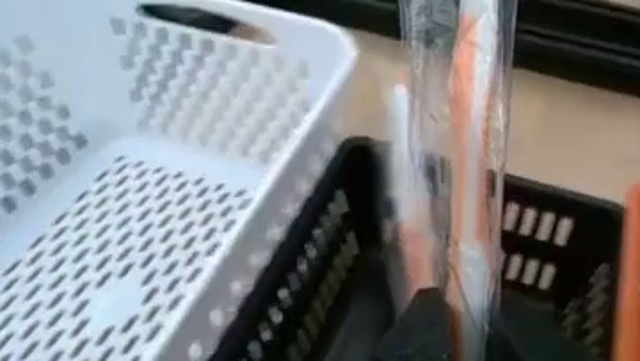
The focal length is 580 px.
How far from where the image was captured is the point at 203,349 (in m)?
0.16

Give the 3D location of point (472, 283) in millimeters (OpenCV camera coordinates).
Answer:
(27, 18, 100)

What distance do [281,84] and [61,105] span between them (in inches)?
4.18

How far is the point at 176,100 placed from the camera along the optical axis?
279 mm

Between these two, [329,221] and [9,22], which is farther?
[9,22]

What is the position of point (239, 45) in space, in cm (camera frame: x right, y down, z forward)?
(-3.2, -5.5, 24.5)

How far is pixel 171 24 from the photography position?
256 mm

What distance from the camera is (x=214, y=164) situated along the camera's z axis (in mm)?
290

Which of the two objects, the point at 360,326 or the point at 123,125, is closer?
the point at 360,326

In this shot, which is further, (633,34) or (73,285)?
(633,34)

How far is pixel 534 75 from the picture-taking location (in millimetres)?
339

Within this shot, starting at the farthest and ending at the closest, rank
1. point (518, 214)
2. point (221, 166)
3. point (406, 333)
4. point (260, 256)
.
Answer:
point (221, 166) > point (518, 214) > point (260, 256) > point (406, 333)

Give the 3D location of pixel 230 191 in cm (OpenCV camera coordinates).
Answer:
(-4.1, 0.5, 28.1)

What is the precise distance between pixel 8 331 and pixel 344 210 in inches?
5.32

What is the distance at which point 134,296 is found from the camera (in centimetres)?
24.3

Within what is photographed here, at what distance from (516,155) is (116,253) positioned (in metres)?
0.20

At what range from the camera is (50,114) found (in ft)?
0.91

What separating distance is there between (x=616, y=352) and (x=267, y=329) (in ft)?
0.34

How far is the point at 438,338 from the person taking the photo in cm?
8.0

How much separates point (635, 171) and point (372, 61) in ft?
0.55

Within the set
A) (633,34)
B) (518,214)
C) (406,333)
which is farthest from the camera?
(633,34)

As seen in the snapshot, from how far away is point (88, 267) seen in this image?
255 mm
